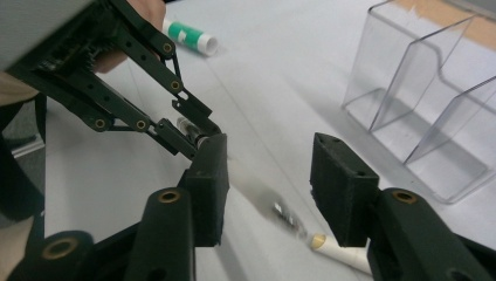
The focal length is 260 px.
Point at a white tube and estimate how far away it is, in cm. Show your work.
Location: (192, 38)
Endpoints: (186, 45), (193, 28)
Size in the image = sqrt((193 - 186)^2 + (45 - 28)^2) = 18 px
Real size ≈ 2.4 cm
Distance = focal length * real size / size in the image = 260 * 2.4 / 18 = 34.7 cm
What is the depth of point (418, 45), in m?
0.159
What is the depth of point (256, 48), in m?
0.340
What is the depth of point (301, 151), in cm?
23.5
